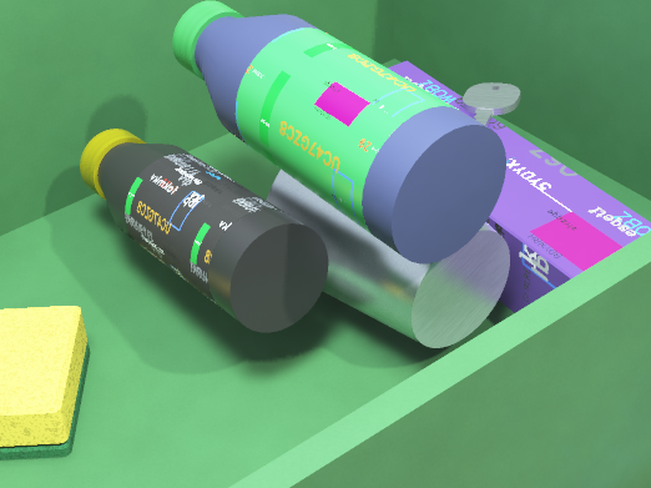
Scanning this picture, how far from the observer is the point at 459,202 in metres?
0.425

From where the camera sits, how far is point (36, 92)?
548 millimetres

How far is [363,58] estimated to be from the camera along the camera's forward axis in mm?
448

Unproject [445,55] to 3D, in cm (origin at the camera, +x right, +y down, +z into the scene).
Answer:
(6.1, -9.5, 64.1)

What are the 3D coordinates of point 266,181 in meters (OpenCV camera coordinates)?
(-0.028, -0.029, 0.594)

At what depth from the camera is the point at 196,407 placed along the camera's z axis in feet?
1.573

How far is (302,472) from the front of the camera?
11.63 inches

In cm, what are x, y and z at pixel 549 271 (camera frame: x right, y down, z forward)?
(8.4, 1.0, 47.8)

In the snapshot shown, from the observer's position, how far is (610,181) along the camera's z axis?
1.900ft

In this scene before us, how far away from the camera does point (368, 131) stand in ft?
1.361

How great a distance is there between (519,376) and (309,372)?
168 millimetres

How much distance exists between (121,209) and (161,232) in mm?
33

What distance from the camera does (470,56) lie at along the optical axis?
2.052 feet

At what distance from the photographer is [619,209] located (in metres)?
0.498
